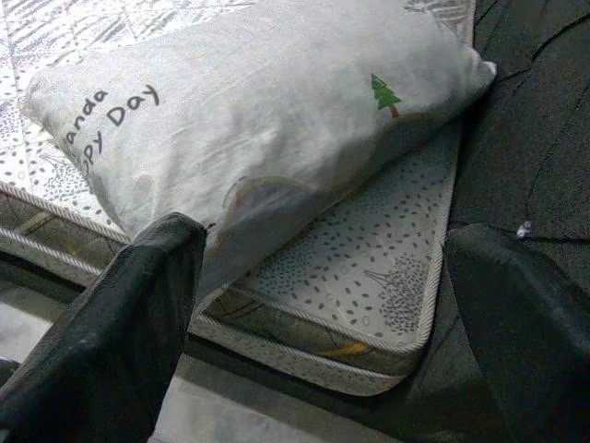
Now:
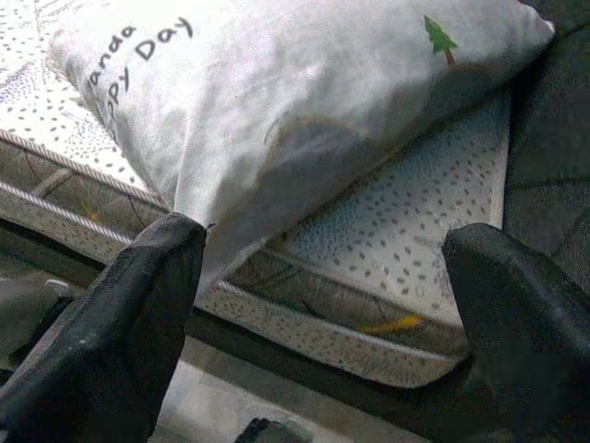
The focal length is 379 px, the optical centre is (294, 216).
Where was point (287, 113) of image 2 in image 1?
[243, 176]
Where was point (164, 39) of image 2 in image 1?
[133, 106]
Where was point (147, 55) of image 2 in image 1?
[117, 121]
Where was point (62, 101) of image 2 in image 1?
[39, 143]
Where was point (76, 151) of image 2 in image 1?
[55, 194]
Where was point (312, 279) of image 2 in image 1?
[272, 312]
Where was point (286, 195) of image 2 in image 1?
[244, 247]
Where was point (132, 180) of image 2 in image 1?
[108, 222]
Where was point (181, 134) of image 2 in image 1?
[149, 198]
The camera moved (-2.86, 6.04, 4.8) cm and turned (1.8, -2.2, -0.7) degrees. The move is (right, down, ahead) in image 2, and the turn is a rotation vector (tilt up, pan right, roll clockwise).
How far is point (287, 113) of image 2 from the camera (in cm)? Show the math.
Match in image 1: (243, 176)
Lens distortion: small
With the camera's turn undone = (243, 176) rotated by (-1.8, 2.2, 0.7) degrees = (258, 188)
Parallax in y = 188 − 113 = 75 px
Pixels from centre = 188 − 216 = -28 px
Depth = (focal length × move down − pixels from centre × move ahead) ÷ parallax = (379 × 6.04 − (-28) × 4.8) ÷ 75 = (2289.16 − (-134.4)) ÷ 75 = 2423.56 ÷ 75 = 32.3 cm
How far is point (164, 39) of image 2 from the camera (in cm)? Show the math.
Match in image 1: (133, 106)
Lens distortion: small
With the camera's turn undone = (133, 106) rotated by (-1.8, 2.2, 0.7) degrees = (152, 119)
Parallax in y = 119 − 39 = 80 px
Pixels from centre = 119 − 216 = -97 px
Depth = (focal length × move down − pixels from centre × move ahead) ÷ parallax = (379 × 6.04 − (-97) × 4.8) ÷ 80 = (2289.16 − (-465.6)) ÷ 80 = 2754.76 ÷ 80 = 34.4 cm
